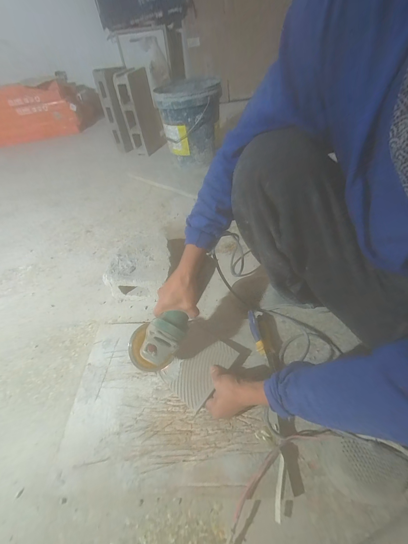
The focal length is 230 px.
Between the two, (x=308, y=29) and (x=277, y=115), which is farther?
(x=277, y=115)

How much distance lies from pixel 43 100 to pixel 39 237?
1.462 m

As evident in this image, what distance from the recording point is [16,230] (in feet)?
3.306

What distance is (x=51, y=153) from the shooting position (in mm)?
1602

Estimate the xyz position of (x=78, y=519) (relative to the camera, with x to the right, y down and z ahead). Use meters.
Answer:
(-0.216, 0.426, 0.391)

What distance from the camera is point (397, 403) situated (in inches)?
9.24

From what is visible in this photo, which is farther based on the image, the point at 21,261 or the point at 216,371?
the point at 21,261

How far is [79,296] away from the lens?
73.0 centimetres

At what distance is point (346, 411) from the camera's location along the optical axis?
27.6cm

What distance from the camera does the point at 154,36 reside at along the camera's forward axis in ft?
6.331

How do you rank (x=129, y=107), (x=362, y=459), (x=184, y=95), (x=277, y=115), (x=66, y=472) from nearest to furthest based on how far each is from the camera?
1. (x=277, y=115)
2. (x=362, y=459)
3. (x=66, y=472)
4. (x=184, y=95)
5. (x=129, y=107)

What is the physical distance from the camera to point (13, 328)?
0.665 m

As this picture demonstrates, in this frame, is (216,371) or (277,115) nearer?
(277,115)

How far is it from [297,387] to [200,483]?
0.821 feet

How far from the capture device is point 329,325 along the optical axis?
58.0 cm

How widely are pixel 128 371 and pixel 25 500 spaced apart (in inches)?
10.46

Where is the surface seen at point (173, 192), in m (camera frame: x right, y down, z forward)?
(-0.147, -0.388, 1.104)

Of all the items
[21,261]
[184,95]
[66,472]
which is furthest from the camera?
[184,95]

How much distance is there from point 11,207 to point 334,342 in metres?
1.515

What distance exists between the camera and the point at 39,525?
0.392 meters

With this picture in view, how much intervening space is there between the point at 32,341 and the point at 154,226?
1.841 ft

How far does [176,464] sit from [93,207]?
1.042m

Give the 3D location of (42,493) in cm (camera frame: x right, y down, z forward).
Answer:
(-29.7, 40.7, 41.9)
